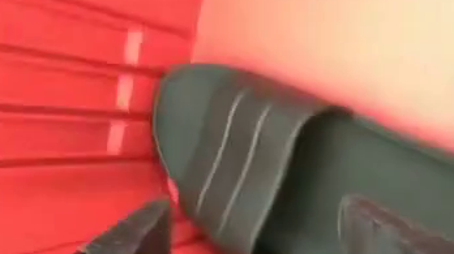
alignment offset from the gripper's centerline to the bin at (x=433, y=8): right: 4.2 in, up: 1.7 in
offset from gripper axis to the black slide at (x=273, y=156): right: 0.9 in, down: 1.4 in
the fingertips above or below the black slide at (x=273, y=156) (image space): below
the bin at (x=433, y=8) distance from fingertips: 7.1 in
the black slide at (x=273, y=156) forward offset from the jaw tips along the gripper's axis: 4.9 in
